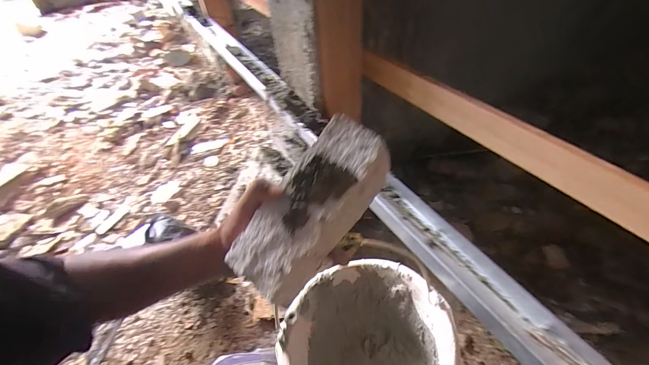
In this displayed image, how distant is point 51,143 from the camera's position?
119.8 centimetres

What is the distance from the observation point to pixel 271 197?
0.32 meters

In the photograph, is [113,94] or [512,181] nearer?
[512,181]

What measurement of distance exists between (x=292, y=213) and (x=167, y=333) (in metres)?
0.69

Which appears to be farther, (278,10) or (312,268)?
(278,10)

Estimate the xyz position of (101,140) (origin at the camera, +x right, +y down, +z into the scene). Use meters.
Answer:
(-0.909, -0.173, 1.233)

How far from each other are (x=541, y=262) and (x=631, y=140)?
0.86 m

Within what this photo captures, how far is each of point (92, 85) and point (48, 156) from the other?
1.275ft

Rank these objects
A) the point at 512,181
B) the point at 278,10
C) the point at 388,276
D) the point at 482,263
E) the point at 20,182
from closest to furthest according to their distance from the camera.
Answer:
the point at 482,263
the point at 388,276
the point at 278,10
the point at 512,181
the point at 20,182

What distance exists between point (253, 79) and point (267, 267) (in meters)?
0.65

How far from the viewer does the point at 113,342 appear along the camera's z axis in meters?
0.76

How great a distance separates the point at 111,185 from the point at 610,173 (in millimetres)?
1362

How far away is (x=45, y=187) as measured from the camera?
3.556 feet

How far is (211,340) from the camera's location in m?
0.75

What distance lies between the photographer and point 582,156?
397 mm

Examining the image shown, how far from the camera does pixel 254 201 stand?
32.3 cm

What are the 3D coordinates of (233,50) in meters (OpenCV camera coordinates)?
(-0.287, -0.416, 0.953)

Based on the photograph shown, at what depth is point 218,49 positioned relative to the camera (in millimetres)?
952

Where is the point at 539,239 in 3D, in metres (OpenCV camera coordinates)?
(0.613, 0.163, 0.862)

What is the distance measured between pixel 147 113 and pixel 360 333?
1.25 m

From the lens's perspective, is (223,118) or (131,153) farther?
(223,118)

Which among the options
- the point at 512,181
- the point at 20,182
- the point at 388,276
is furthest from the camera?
the point at 20,182

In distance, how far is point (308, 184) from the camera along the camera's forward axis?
308 millimetres
